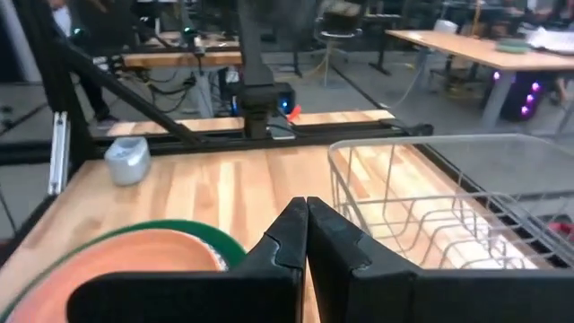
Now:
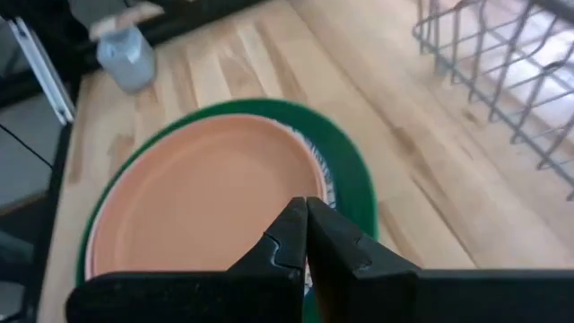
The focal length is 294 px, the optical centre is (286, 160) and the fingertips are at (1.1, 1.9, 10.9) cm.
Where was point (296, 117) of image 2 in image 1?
[225, 246]
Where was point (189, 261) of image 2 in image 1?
out of view
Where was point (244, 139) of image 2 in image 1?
[177, 252]
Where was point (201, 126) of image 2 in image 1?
[152, 234]
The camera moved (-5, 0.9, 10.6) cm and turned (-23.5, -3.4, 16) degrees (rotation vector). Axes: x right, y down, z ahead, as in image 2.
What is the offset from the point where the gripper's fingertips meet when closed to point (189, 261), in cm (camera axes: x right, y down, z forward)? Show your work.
In image 1: out of view, so can't triangulate
Depth: about 23.8 cm
Right of the camera = (x - centre x) * depth / focal length = (189 - 286) * 23.8 / 294 = -7.9 cm
Down from the camera = (y - centre y) * depth / focal length = (261 - 160) * 23.8 / 294 = 8.2 cm
Offset = (right, down, depth) - fingertips = (-7.9, 8.2, 23.8) - (1.1, 1.9, 10.9) = (-9.0, 6.3, 12.9) cm
Between the fingers? no
